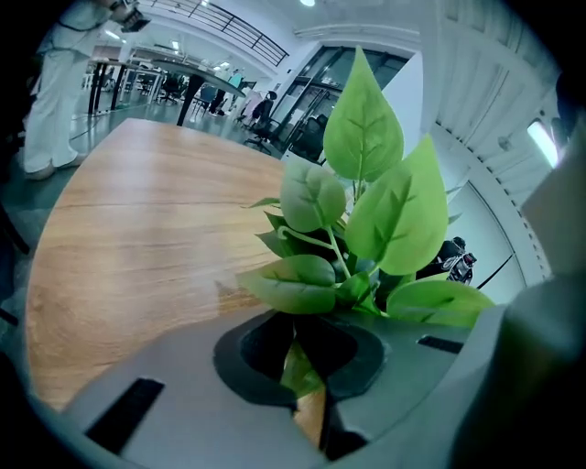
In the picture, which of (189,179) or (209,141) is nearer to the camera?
(189,179)

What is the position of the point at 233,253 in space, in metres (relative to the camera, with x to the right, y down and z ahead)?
(-0.088, 0.029, 0.193)

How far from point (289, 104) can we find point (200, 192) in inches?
228.47

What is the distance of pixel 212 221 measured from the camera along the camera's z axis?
0.210 meters

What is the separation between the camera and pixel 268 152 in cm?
283.5

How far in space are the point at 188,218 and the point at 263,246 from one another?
0.131 meters

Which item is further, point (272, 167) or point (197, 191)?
point (272, 167)

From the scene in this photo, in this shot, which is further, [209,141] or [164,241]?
[209,141]

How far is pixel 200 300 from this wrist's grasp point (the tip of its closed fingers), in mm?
113

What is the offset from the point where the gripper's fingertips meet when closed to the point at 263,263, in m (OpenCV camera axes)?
(-0.056, -0.007, 0.103)

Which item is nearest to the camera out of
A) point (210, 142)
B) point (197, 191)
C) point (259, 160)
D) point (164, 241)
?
point (164, 241)

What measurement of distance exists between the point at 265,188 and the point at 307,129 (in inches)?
88.93

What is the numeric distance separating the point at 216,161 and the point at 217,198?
190mm

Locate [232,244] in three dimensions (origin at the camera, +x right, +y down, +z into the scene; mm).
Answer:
(-94, 16, 202)

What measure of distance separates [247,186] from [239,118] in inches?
237.09

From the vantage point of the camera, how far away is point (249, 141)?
8.339 feet

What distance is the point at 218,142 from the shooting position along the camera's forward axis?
0.466m

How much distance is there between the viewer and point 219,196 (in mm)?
258

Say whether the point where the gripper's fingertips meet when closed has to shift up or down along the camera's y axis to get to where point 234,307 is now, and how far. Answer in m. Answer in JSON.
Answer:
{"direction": "down", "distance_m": 0.032}

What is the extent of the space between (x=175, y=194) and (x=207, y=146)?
323 millimetres

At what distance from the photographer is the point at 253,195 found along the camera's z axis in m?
0.334

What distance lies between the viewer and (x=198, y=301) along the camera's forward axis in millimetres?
123

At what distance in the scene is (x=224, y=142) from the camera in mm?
503

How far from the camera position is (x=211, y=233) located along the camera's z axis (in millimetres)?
193

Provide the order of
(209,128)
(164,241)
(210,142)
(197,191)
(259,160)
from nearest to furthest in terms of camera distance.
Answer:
(164,241), (197,191), (210,142), (259,160), (209,128)

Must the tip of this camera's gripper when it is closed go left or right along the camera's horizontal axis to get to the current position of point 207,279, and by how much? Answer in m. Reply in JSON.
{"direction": "left", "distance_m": 0.111}

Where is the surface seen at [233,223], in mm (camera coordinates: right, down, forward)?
(-106, -17, 231)
